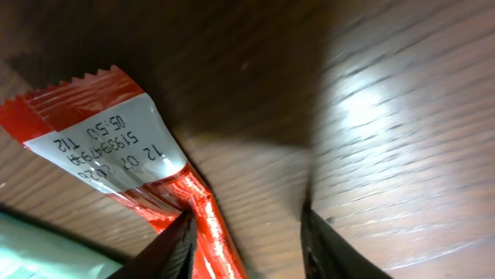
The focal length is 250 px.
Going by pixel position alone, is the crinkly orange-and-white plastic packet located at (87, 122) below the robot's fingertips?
no

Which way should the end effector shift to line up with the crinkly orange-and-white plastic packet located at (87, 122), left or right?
left

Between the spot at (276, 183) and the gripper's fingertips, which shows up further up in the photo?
the spot at (276, 183)

